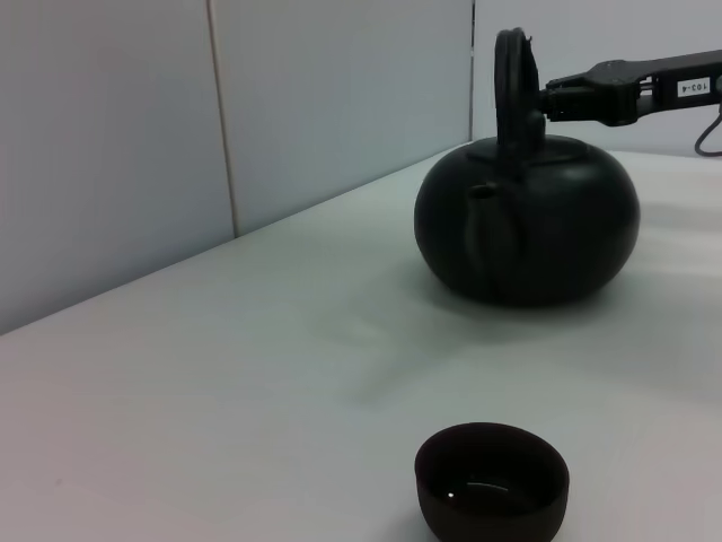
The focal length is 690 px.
Prompt: Which is farther away in this picture, pixel (645, 349) or pixel (304, 52)?
Response: pixel (304, 52)

Prompt: What's the z-distance of the pale panelled wall seen at (227, 134) from the camera in centimetres? Digits only.
Response: 53

Prompt: How do pixel (350, 487) and pixel (380, 186) compare, which is closer to the camera?
Response: pixel (350, 487)

Prompt: Taking 80 cm as the threshold, is pixel (95, 107) beyond it from the camera?
Response: no

Prompt: Is the separation between pixel (49, 311) and the camera under 23 cm?
Response: no

